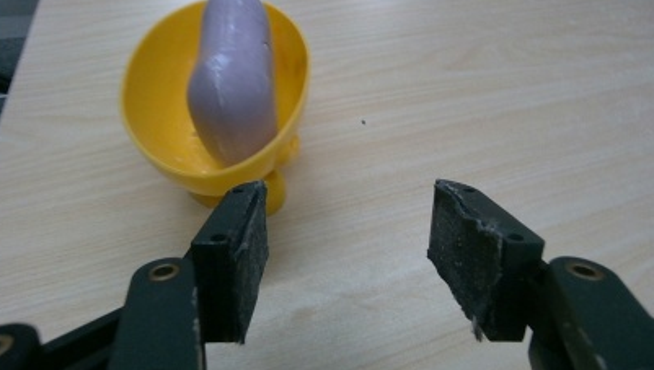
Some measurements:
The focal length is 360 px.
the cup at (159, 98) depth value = 6.1 in
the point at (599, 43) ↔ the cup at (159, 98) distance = 13.9 in
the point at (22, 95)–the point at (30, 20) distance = 61.5 in
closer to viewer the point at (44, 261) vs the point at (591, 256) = the point at (44, 261)
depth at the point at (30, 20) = 51.6 in
